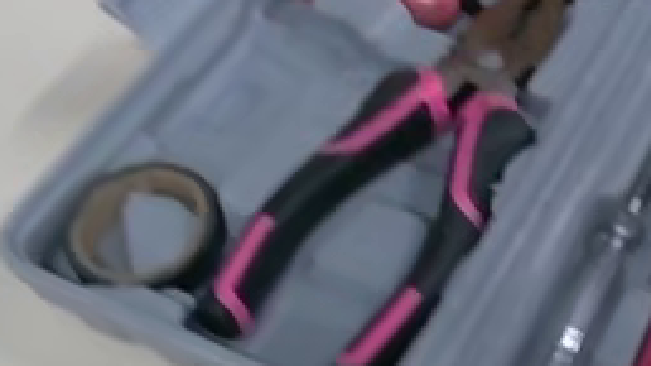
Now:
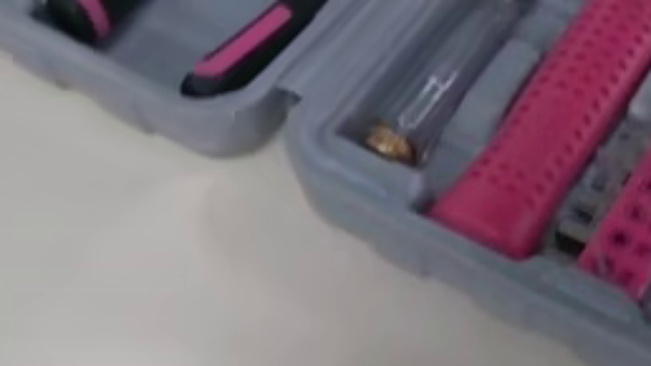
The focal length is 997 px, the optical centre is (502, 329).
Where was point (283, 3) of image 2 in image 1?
[412, 284]
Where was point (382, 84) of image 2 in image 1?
[516, 357]
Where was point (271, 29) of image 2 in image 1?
[405, 314]
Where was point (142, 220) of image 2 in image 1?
out of view
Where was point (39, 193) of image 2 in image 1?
out of view
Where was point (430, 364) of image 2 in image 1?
out of view
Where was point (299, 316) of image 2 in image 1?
out of view
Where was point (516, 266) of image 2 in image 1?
out of view
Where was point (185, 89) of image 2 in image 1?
out of view
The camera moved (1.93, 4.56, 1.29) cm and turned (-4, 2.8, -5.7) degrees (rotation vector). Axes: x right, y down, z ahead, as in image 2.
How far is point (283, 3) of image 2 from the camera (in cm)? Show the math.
Match in image 1: (412, 284)
Lens distortion: small
Corrected for the turn = (412, 284) rotated by (4, -2.8, 5.7) degrees = (370, 202)
Shift in y = 202 - 3 = 199 px
Pixels from centre = 202 - 329 = -127 px
Depth = (focal length × move down - pixels from centre × move ahead) / shift = (997 × 4.56 - (-127) × 1.29) / 199 = (4546.32 - (-163.83)) / 199 = 4710.15 / 199 = 23.7 cm
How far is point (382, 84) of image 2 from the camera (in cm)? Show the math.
Match in image 1: (516, 357)
Lens distortion: small
Corrected for the turn = (516, 357) rotated by (4, -2.8, 5.7) degrees = (468, 286)
Shift in y = 286 - 84 = 202 px
Pixels from centre = 286 - 329 = -43 px
Depth = (focal length × move down - pixels from centre × move ahead) / shift = (997 × 4.56 - (-43) × 1.29) / 202 = (4546.32 - (-55.47)) / 202 = 4601.79 / 202 = 22.8 cm
